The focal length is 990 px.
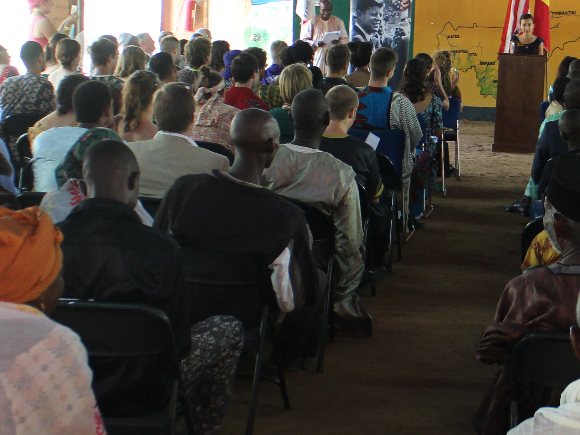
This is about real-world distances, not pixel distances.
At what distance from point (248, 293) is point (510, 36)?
31.0ft

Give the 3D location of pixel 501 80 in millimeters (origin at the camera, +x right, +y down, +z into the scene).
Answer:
(2511, -1632, 11477)

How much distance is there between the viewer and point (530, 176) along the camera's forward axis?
23.3 ft

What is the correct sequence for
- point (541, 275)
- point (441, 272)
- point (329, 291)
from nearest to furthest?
point (541, 275) < point (329, 291) < point (441, 272)

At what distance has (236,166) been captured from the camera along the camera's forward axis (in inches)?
151

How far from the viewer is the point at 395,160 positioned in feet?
20.1

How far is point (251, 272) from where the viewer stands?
3.59 meters

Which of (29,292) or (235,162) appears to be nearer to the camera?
(29,292)

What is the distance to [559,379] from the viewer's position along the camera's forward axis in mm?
2601

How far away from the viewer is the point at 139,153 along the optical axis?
176 inches

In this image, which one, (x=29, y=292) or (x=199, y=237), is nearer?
(x=29, y=292)

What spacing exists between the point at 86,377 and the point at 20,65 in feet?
50.0

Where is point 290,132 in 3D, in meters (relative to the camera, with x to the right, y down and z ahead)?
(0.01, -0.53, 6.22)

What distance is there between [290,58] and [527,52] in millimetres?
4406

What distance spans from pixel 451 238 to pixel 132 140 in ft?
10.2

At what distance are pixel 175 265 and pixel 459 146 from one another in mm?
10212

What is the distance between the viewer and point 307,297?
12.9 ft

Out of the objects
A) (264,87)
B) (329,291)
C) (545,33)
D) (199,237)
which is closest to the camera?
(199,237)

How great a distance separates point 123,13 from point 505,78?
12.6 meters

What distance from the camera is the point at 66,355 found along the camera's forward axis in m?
2.12

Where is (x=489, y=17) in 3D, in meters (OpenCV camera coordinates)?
(3.76, -3.79, 18.20)

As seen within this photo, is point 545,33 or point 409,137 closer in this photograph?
point 409,137

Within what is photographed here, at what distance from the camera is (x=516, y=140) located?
11795 mm
